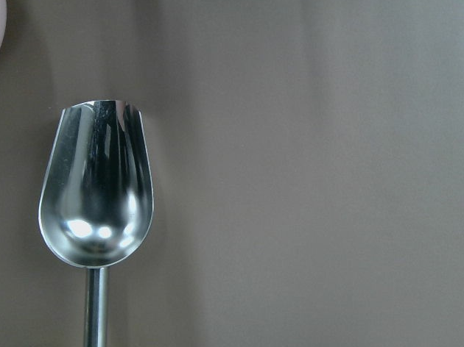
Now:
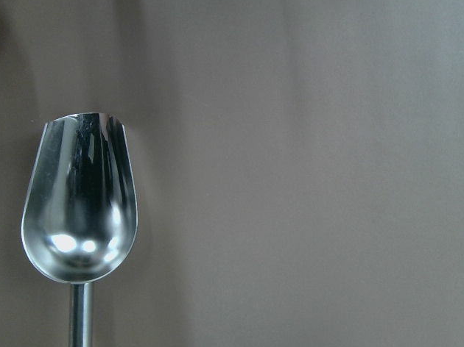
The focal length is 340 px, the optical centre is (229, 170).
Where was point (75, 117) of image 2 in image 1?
[92, 105]
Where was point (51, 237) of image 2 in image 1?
[68, 222]
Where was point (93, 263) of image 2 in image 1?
[108, 249]
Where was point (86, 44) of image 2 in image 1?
[103, 31]
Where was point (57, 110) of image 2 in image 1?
[75, 97]
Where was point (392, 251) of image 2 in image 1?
[409, 244]
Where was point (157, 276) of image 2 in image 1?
[171, 265]
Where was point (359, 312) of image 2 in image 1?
[374, 305]
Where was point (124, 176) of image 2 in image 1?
[141, 163]
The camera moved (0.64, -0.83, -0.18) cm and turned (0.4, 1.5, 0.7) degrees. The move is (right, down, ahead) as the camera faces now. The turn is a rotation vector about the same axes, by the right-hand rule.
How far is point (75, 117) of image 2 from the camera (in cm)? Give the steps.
Same point in image 1: (92, 105)
Lens distortion: small
Without the rotation = (92, 105) rotated by (-0.4, -1.5, -0.7) degrees = (81, 109)
Shift in y = 109 - 117 = -8 px, too small to triangulate
Depth ≈ 31.0 cm
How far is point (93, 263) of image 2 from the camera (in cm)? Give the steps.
Same point in image 1: (108, 249)
Lens distortion: small
Without the rotation = (108, 249) rotated by (-0.4, -1.5, -0.7) degrees = (99, 254)
Shift in y = 254 - 263 = -9 px, too small to triangulate
Depth ≈ 29.1 cm
